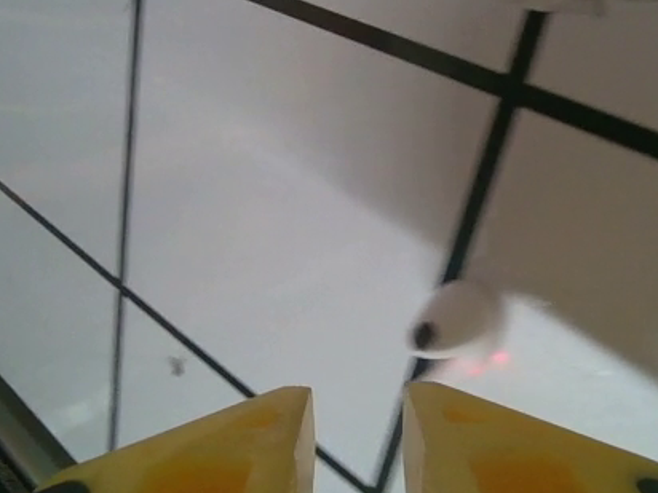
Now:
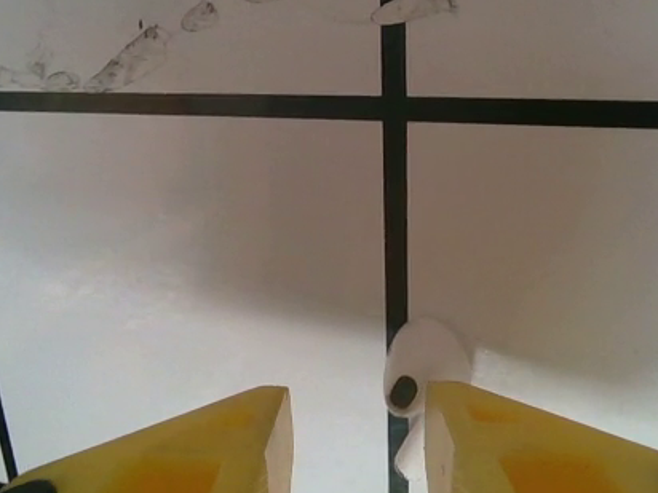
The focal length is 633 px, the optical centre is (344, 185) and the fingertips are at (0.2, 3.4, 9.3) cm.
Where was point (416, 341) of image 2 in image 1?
[453, 298]
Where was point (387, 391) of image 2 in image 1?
[413, 326]
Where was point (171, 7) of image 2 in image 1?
out of view
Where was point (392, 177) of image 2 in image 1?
[491, 151]
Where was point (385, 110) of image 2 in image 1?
[505, 89]
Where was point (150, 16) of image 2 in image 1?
out of view
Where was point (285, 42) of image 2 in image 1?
out of view
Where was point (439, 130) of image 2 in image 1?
[549, 125]
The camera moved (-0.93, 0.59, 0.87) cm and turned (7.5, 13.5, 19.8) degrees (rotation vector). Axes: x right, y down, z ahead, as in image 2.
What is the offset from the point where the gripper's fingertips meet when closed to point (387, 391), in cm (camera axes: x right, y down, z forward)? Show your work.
Same point in image 1: (413, 326)
Lens distortion: small
With the camera's turn undone = (413, 326) rotated by (-7.5, -13.5, -19.8) degrees = (326, 406)
Parallax in x = 326 − 387 = -61 px
Pixels from centre = 326 − 344 = -18 px
Depth = (focal length × move right − pixels from centre × move ahead) ÷ parallax = (633 × (-0.93) − (-18) × 0.87) ÷ (-61) = (-588.69 − (-15.66)) ÷ (-61) = -573.03 ÷ (-61) = 9.4 cm
Right of the camera = (x − centre x) × depth ÷ focal length = (387 − 344) × 9.4 ÷ 633 = 0.6 cm
Down from the camera = (y − centre y) × depth ÷ focal length = (391 − 185) × 9.4 ÷ 633 = 3.1 cm
Offset = (right, down, depth) − fingertips = (0.6, 3.1, 9.4) − (0.2, 3.4, 9.3) = (0.4, -0.3, 0.1) cm
Between the fingers? yes
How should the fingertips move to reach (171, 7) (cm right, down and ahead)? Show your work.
Same point in image 1: out of view, so can't triangulate
Estimated depth ≈ 10.7 cm
Right of the camera = (x − centre x) × depth ÷ focal length = (171 − 344) × 10.7 ÷ 633 = -2.9 cm
Down from the camera = (y − centre y) × depth ÷ focal length = (7 − 185) × 10.7 ÷ 633 = -3.0 cm
Offset = (right, down, depth) − fingertips = (-2.9, -3.0, 10.7) − (0.2, 3.4, 9.3) = (-3.1, -6.4, 1.4) cm
Between the fingers? no
